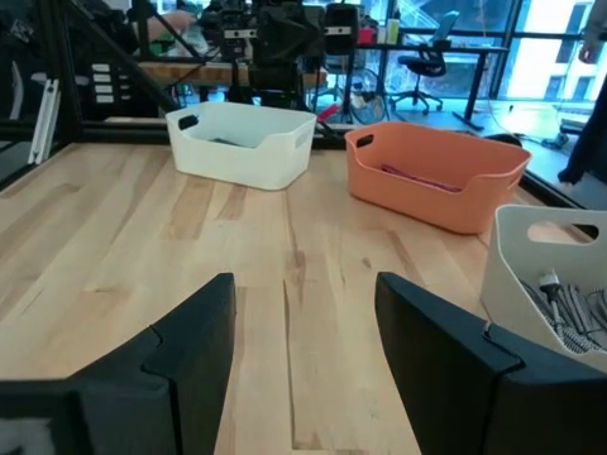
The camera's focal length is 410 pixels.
Range to the point at (517, 61)?
Measured from the camera, the point at (517, 61) is 451 cm away.
I'd like to know the distance between the point at (358, 277) and the point at (543, 96).
The direct distance between the point at (358, 277) and the point at (543, 96) works out to 517 cm.
Quick one: depth of the point at (358, 277)?
The point at (358, 277) is at a depth of 39 cm.
Based on this photo, what's the distance between the point at (115, 188) and the point at (517, 61)?
The point at (517, 61) lies at a distance from the point at (115, 188) of about 502 cm.
